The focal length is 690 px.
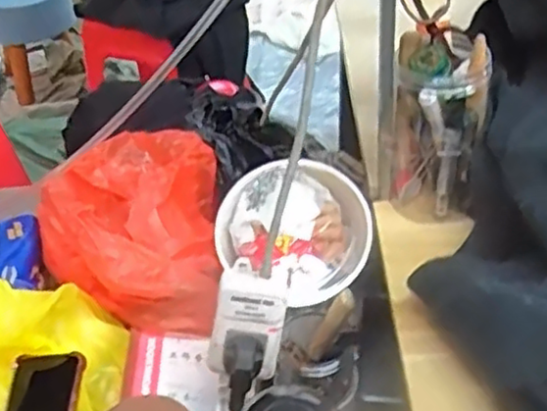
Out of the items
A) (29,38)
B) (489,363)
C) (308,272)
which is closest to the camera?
(489,363)

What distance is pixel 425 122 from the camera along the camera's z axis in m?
0.597

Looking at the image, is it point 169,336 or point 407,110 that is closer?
point 407,110

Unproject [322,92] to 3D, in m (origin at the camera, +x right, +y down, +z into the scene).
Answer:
(0.144, -0.334, 2.035)

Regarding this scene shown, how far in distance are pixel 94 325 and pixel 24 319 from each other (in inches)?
2.69

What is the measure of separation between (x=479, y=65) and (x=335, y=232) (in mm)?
214

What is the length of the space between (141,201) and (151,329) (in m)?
0.133

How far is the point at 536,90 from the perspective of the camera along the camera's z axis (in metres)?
0.624

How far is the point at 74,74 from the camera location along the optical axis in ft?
6.799

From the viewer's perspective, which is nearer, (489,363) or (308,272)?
(489,363)

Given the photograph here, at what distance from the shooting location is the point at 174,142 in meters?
0.797

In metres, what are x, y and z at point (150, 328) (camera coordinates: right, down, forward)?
(-0.128, 0.127, 0.716)

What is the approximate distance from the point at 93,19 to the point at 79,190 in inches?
33.43

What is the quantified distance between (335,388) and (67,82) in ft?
5.535

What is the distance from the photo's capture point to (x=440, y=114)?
0.577m

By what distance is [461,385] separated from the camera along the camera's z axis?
516 millimetres

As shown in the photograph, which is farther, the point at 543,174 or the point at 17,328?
the point at 17,328

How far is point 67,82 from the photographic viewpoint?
2.098 metres

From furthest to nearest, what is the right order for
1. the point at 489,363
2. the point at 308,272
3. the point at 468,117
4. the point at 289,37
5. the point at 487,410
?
the point at 289,37 → the point at 308,272 → the point at 468,117 → the point at 487,410 → the point at 489,363

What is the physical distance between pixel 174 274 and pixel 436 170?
0.273m

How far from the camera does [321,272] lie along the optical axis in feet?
2.170

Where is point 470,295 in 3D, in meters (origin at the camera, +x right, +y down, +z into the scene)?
(0.138, 0.063, 0.486)

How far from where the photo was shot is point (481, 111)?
1.916 feet
